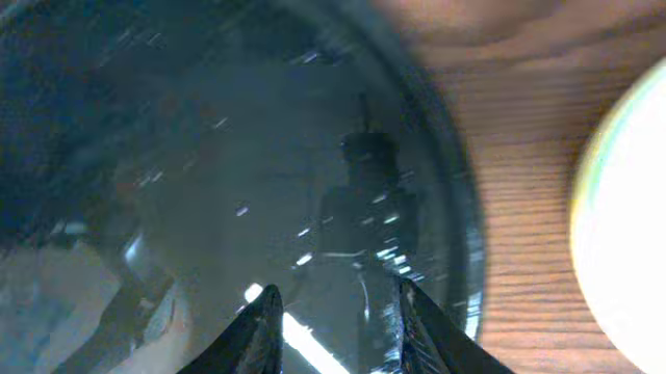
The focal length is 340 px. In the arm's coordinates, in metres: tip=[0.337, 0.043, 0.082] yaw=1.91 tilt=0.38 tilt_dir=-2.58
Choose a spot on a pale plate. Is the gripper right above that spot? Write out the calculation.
Pale plate: pixel (624, 229)
Where the gripper would land: (345, 239)
Error right in the image ~ 0.142 m
Error up in the image ~ 0.009 m
Image right, in the arm's axes = (cos(yaw), sin(yaw)) = (cos(1.91), sin(1.91)) = (-0.333, 0.943)
Image up, in the arm's axes = (-sin(yaw), cos(yaw)) = (-0.943, -0.333)
Move = error right * image right + error up * image up = 0.142 * (-0.333, 0.943) + 0.009 * (-0.943, -0.333) = (-0.056, 0.131) m
Target = tip + move = (0.337, 0.043) + (-0.056, 0.131) = (0.281, 0.174) m
Distance to move = sqrt((-0.056)**2 + 0.131**2) = 0.142 m
Lined up (within 0.02 m)? 0.142 >= 0.02, so no
